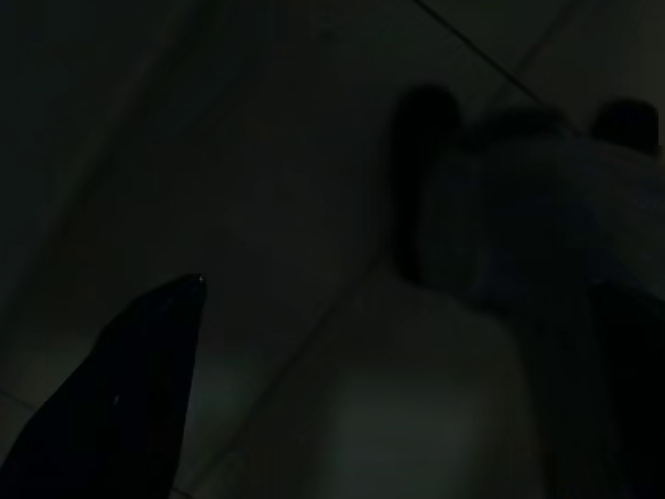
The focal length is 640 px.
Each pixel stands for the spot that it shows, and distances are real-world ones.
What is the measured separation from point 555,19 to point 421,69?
12.8 centimetres

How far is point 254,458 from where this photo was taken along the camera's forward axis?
0.67m

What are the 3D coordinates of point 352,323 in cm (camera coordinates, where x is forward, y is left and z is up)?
(63.1, -2.0, -7.2)

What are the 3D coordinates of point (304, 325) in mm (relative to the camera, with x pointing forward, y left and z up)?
(630, 27, -74)

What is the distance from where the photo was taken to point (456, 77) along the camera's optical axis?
1.882 feet

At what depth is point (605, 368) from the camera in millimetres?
98

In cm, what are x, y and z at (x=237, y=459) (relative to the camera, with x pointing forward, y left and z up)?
(67.3, 9.8, -21.7)

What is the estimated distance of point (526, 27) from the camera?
0.56 meters

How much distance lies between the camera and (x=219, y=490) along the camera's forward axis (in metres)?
0.68

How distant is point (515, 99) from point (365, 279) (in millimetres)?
218

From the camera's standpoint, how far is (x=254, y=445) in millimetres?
667

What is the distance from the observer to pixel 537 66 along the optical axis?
1.893 feet

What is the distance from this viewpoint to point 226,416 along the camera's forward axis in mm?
654

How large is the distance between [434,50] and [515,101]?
0.09 meters

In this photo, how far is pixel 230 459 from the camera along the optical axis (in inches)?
26.49

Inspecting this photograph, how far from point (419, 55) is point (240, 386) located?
36.1 centimetres
